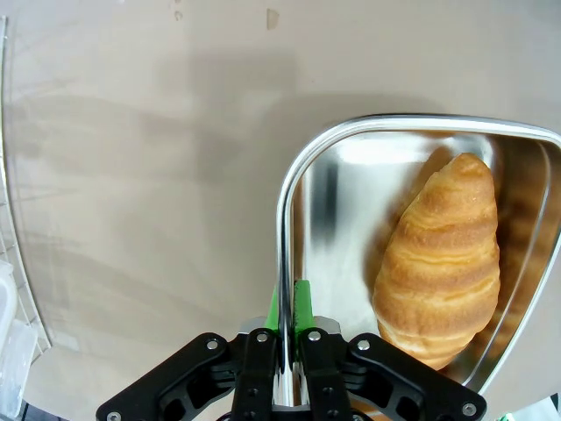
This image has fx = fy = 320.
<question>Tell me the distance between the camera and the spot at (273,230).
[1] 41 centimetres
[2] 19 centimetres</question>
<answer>[2]</answer>
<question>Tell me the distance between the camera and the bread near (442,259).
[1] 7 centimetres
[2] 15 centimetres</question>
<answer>[2]</answer>
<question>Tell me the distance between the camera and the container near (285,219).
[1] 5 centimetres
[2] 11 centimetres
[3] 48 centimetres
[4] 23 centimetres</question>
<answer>[2]</answer>
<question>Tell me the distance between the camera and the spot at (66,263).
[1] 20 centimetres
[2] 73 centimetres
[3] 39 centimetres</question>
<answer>[1]</answer>
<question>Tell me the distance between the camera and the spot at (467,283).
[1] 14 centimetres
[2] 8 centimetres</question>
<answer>[1]</answer>
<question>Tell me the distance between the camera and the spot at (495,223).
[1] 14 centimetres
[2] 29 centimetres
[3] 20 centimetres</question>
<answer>[1]</answer>
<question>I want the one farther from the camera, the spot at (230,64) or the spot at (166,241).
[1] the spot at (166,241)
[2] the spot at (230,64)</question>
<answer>[1]</answer>
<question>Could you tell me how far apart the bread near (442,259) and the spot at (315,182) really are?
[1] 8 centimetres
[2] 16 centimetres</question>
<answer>[1]</answer>
